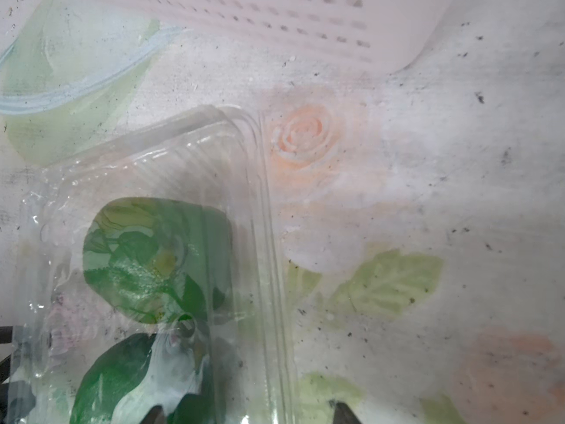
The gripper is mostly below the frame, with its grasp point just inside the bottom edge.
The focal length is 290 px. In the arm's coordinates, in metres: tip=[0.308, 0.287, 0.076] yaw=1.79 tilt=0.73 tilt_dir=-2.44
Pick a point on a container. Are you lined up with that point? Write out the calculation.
Container: pixel (148, 277)
Going straight down, the gripper lands at: (296, 371)
Offset right in the image ≈ -0.058 m
Offset up in the image ≈ 0.045 m
Image right, in the arm's axes = (cos(yaw), sin(yaw)) = (cos(1.79), sin(1.79)) = (-0.217, 0.976)
Image up, in the arm's axes = (-sin(yaw), cos(yaw)) = (-0.976, -0.217)
Move = offset right · image right + offset up · image up = -0.058 · (-0.217, 0.976) + 0.045 · (-0.976, -0.217) = (-0.031, -0.066) m
Goal = tip + move = (0.308, 0.287) + (-0.031, -0.066) = (0.277, 0.221) m
Distance to move = √((-0.031)² + (-0.066)²) = 0.073 m
Lined up (within 0.02 m)? 0.073 ≥ 0.02, so no
